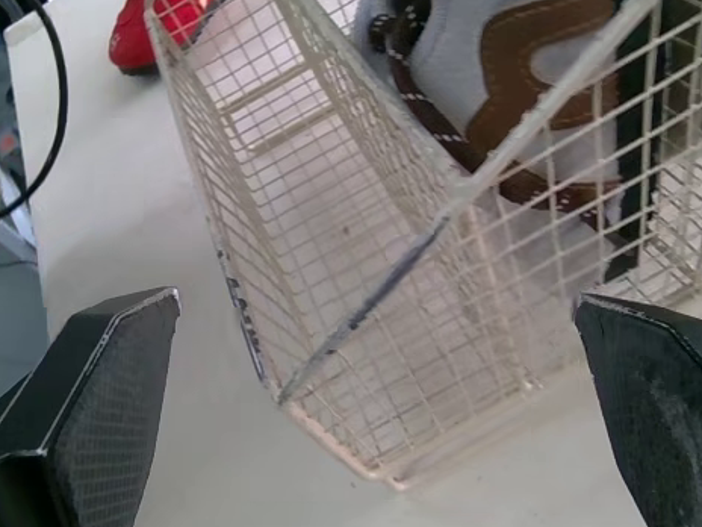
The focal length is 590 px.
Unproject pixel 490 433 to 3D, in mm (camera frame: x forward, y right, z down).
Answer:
(227, 54, 66)

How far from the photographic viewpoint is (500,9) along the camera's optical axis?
11.9 cm

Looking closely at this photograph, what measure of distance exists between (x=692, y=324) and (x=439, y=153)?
0.07m

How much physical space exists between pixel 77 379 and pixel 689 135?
0.516 ft

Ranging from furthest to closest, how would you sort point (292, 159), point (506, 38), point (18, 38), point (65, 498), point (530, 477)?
point (18, 38), point (292, 159), point (530, 477), point (506, 38), point (65, 498)

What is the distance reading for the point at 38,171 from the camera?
466mm

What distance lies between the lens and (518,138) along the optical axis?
0.12m

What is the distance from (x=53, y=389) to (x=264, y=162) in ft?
1.06

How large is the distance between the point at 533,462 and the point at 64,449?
19.2 cm

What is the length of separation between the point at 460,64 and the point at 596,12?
2.8 cm

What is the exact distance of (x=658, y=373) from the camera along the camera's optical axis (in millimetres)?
77

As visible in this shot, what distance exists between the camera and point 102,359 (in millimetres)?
69

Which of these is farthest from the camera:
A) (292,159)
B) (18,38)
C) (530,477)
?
(18,38)

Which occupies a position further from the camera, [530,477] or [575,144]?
[530,477]

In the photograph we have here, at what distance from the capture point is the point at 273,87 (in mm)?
413

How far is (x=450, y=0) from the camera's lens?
0.12m

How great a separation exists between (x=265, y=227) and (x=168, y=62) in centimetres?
10.1

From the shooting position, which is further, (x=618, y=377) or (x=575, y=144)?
(x=575, y=144)

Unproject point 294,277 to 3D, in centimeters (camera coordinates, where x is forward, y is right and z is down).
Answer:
(31.3, -3.0, 0.8)

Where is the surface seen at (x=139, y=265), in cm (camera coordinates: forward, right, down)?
(36.5, -13.2, 0.2)

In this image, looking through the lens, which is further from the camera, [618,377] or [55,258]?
[55,258]

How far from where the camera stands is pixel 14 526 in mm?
58

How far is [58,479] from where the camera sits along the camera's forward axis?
5.8 centimetres
